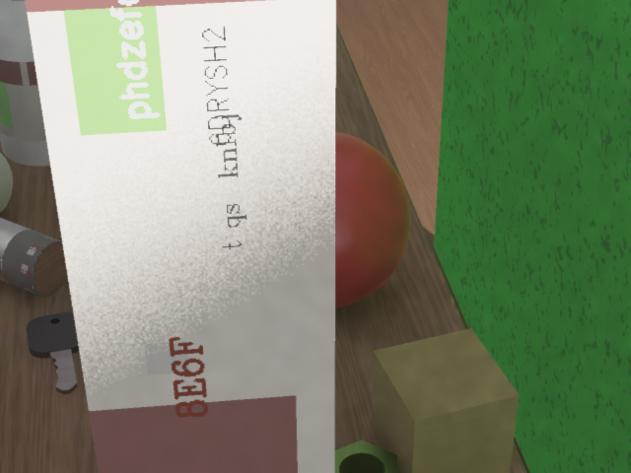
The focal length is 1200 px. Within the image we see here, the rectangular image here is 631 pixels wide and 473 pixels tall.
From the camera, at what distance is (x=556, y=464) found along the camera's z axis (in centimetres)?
124.8

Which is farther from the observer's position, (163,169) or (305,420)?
(305,420)

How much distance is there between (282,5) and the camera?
20.2 cm

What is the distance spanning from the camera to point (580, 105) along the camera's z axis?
107.7cm

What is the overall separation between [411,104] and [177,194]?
73.11 inches

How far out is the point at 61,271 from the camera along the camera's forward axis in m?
0.537

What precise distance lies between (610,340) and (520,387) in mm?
304

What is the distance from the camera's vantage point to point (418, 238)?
571 millimetres

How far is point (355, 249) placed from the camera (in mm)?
486

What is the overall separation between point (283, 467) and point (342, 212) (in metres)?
0.227

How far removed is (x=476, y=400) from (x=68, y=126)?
0.801 ft

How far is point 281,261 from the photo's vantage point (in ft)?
0.760

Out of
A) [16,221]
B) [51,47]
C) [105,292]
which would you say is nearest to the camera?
[51,47]

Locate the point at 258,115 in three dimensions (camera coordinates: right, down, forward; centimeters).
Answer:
(-1.0, -2.1, 21.3)

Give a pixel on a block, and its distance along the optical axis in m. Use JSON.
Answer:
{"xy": [444, 406], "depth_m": 0.418}

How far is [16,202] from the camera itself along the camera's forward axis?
60.0 centimetres

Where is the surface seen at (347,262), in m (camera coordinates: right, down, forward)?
(0.013, 0.011, 0.486)

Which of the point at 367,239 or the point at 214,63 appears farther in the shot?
the point at 367,239
